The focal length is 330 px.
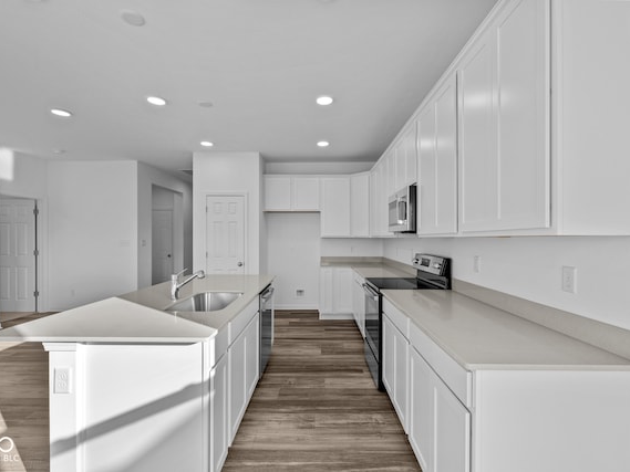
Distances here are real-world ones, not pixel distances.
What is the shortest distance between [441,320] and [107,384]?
5.62 feet

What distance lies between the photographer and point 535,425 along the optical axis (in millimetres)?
1197

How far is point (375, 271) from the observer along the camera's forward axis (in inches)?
177

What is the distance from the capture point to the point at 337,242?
580 centimetres

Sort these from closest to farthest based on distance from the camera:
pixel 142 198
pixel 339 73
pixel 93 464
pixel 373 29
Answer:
pixel 93 464, pixel 373 29, pixel 339 73, pixel 142 198

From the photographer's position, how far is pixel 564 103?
1.14 metres

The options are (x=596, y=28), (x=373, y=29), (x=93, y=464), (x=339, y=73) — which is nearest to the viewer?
(x=596, y=28)

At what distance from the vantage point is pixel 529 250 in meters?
1.80

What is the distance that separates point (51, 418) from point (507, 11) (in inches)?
107

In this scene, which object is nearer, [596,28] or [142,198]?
[596,28]

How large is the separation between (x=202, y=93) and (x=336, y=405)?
296 cm

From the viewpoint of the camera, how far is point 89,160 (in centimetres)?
573

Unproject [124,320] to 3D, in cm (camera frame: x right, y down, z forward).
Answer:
(-101, 44, 173)

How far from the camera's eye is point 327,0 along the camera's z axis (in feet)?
5.87

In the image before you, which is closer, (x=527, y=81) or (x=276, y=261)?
(x=527, y=81)

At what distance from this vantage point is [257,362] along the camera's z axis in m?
2.84

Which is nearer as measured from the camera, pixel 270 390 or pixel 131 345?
pixel 131 345

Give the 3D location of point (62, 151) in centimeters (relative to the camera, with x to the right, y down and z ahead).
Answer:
(-394, -131, 511)

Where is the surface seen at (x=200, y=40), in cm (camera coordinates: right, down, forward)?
(-76, -131, 219)

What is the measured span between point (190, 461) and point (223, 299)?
4.33ft

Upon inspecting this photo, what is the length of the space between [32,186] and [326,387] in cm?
589

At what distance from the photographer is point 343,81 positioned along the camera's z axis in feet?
9.10

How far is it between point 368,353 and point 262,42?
9.44 ft
